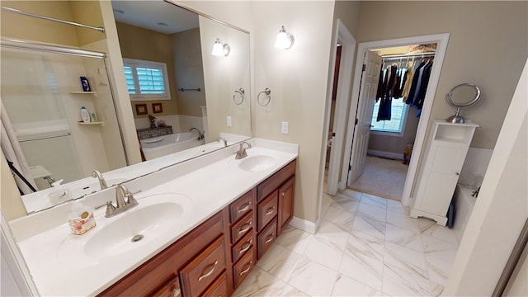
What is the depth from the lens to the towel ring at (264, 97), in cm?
197.3
